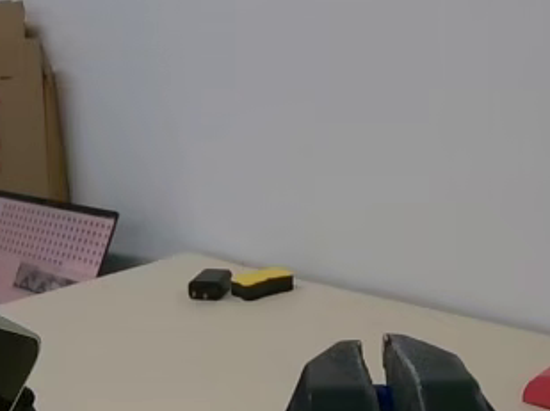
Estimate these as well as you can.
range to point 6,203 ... 116.1 cm
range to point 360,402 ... 7.2 cm
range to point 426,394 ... 7.3 cm
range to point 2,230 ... 116.3 cm
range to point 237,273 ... 89.3 cm
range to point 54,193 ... 112.0 cm
